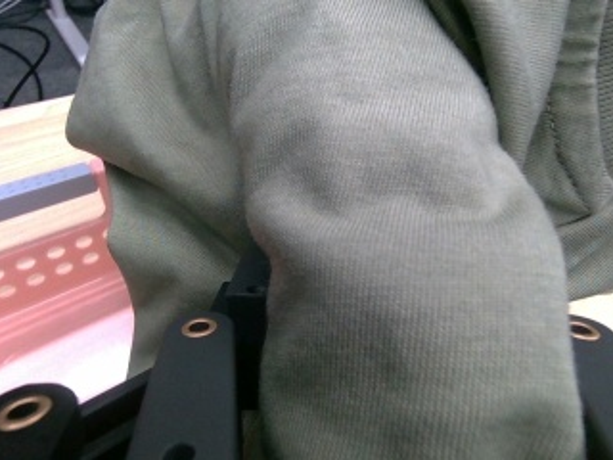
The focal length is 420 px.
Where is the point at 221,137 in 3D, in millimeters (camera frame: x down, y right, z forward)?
(-24, -22, 109)

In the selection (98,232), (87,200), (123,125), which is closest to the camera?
(123,125)

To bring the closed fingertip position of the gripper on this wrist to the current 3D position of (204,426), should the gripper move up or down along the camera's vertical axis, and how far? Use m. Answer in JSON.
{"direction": "down", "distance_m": 0.020}

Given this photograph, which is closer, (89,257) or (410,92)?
(410,92)

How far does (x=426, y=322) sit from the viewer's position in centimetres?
5.6

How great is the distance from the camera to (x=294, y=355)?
2.58 inches

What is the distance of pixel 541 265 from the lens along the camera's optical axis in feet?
0.196

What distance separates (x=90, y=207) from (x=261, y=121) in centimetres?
28.7

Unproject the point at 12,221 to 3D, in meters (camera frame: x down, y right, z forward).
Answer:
(-0.006, -0.208, 0.303)

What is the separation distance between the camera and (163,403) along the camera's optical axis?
0.063 metres

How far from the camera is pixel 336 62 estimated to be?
0.071 metres

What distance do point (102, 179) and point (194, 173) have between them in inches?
5.79

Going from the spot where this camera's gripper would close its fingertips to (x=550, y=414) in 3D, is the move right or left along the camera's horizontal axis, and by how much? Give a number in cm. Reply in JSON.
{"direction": "right", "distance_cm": 1.7}

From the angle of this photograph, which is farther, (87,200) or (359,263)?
(87,200)

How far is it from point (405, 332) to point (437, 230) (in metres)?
0.016

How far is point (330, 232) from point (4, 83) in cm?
175.7

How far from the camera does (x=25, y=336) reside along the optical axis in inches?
9.78

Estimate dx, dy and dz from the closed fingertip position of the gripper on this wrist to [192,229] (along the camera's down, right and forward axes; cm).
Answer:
(-0.8, -4.7, 0.5)

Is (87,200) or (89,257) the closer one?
(89,257)

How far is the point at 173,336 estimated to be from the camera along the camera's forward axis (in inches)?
3.12

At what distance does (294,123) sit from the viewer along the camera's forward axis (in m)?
0.071

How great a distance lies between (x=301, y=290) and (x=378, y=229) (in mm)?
15

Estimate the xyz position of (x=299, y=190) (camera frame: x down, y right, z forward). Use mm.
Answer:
(-6, -1, 69)

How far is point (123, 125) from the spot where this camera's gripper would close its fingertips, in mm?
74

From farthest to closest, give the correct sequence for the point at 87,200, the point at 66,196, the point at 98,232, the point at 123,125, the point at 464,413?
the point at 87,200 → the point at 98,232 → the point at 66,196 → the point at 123,125 → the point at 464,413

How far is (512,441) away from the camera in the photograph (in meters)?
0.053

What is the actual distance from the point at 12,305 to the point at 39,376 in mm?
45
